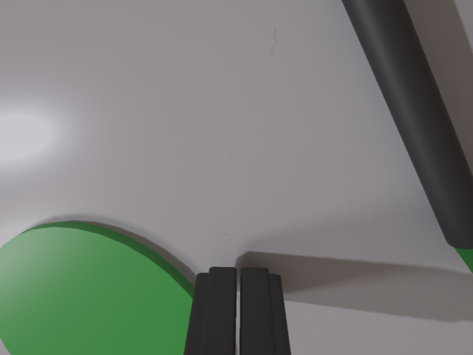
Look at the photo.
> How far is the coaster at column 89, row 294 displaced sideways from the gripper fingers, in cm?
It comes to 5.4 cm left.
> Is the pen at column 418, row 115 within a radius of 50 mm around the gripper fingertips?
Nope.
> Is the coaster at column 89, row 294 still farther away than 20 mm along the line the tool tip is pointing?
Nope.
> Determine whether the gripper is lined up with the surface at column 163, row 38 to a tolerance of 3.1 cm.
Nope.
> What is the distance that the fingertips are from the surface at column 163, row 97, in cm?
The fingertips are 5.9 cm from the surface at column 163, row 97.
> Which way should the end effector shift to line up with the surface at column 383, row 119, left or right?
I'm going with right.
